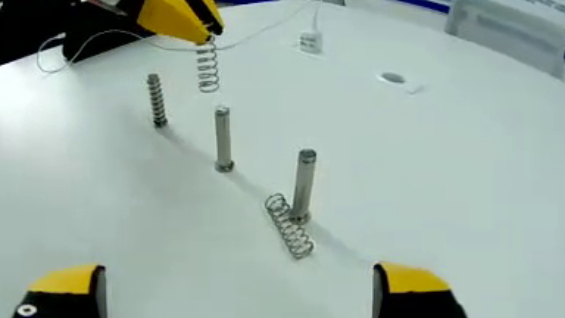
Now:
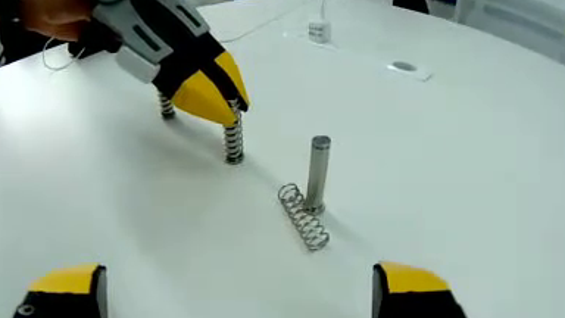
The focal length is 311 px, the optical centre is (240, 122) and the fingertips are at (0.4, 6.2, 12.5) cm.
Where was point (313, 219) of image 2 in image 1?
[299, 229]
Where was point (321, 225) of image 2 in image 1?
[306, 235]
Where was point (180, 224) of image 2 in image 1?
[171, 229]
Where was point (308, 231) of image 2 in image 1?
[293, 240]
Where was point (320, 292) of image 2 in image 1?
[305, 298]
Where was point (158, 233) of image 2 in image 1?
[150, 237]
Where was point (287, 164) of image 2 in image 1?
[273, 176]
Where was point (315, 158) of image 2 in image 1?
[301, 170]
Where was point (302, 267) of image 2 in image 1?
[288, 274]
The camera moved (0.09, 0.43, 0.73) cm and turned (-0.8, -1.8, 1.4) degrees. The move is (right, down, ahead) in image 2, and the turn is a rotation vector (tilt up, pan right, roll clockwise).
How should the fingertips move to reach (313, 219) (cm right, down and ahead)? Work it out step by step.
In image 1: (299, 229)
Lens distortion: small
Without the rotation = (299, 229) rotated by (0.8, 1.8, -1.4) degrees = (311, 223)
Parallax in y = 223 - 219 = 4 px, too small to triangulate
Depth ≈ 18.9 cm
Right of the camera ≈ 4.7 cm
Down from the camera ≈ 6.3 cm
Offset = (right, down, depth) - fingertips = (4.7, 6.3, 18.9) - (0.4, 6.2, 12.5) = (4.3, 0.1, 6.4) cm
Between the fingers? no
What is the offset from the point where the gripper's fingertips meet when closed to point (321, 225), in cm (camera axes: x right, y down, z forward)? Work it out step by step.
In image 1: (306, 235)
Lens distortion: small
Without the rotation = (306, 235) rotated by (0.8, 1.8, -1.4) degrees = (319, 229)
Parallax in y = 229 - 225 = 4 px, too small to triangulate
Depth ≈ 18.2 cm
Right of the camera ≈ 5.1 cm
Down from the camera ≈ 6.5 cm
Offset = (right, down, depth) - fingertips = (5.1, 6.5, 18.2) - (0.4, 6.2, 12.5) = (4.7, 0.3, 5.7) cm
Between the fingers? no
